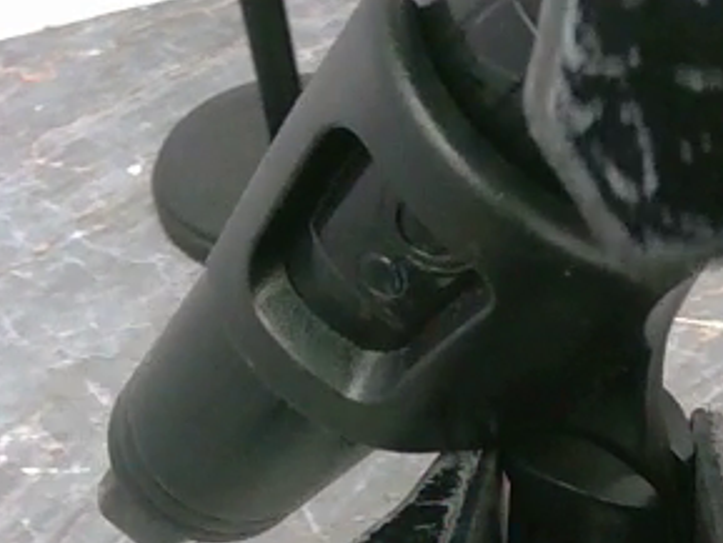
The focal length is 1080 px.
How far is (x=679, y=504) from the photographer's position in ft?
0.39

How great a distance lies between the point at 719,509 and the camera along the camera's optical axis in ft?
0.33

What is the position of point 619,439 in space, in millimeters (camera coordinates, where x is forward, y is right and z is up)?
(115, 28, -18)

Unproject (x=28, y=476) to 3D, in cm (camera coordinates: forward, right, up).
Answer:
(37.4, -10.2, -6.6)

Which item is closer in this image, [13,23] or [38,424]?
[38,424]

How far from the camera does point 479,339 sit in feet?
0.32

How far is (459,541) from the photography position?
0.10 metres

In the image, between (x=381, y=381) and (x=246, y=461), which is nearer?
(x=381, y=381)

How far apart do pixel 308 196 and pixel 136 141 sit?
398mm

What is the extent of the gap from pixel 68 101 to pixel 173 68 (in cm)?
4.7

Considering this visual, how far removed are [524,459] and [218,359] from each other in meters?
0.04

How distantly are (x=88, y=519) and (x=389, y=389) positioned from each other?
10.76 inches

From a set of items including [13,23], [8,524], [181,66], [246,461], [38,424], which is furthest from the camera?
[13,23]

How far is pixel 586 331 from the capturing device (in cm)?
9.2

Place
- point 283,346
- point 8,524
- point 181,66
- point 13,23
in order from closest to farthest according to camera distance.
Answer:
1. point 283,346
2. point 8,524
3. point 181,66
4. point 13,23

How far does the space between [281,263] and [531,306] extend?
0.104ft

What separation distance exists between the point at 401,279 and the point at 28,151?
420mm

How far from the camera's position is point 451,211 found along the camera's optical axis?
0.09 meters

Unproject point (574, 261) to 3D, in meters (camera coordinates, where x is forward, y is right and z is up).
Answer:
(0.086, 0.017, 0.001)

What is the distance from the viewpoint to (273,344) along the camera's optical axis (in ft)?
0.37

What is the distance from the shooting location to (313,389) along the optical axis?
4.40 inches

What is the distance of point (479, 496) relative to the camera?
11.0 centimetres

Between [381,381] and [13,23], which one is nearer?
[381,381]
